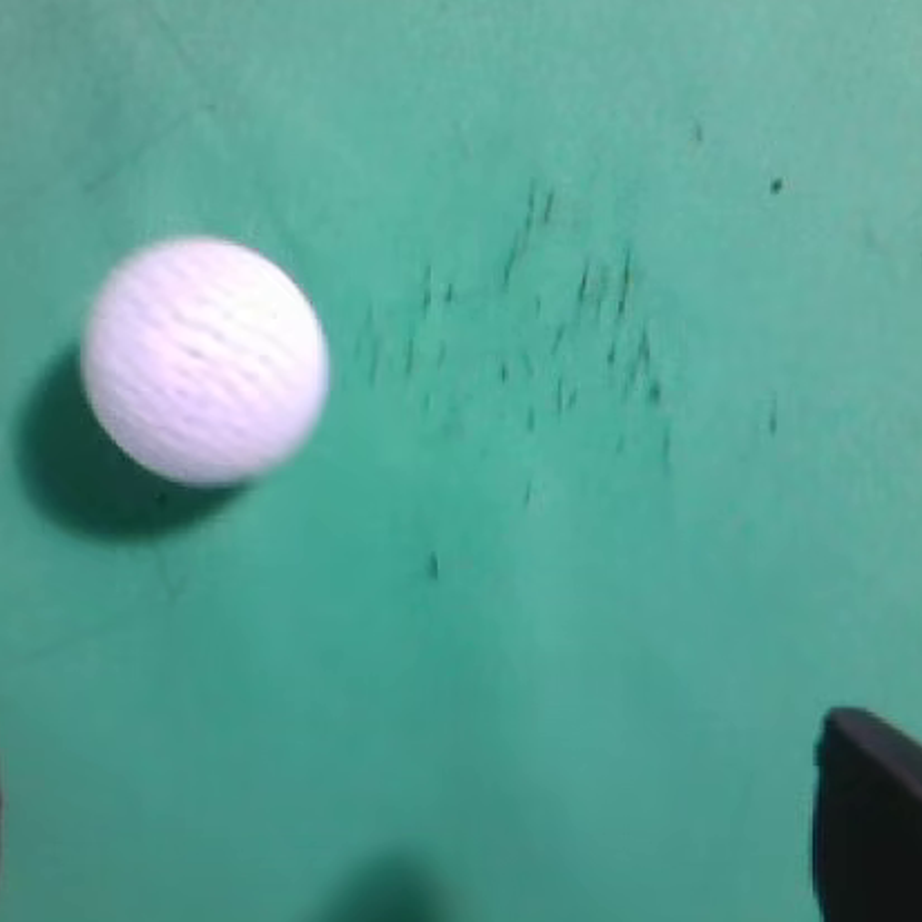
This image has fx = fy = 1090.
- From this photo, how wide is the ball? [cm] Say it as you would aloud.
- Four centimetres.
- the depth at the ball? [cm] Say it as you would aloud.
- Seventeen centimetres.
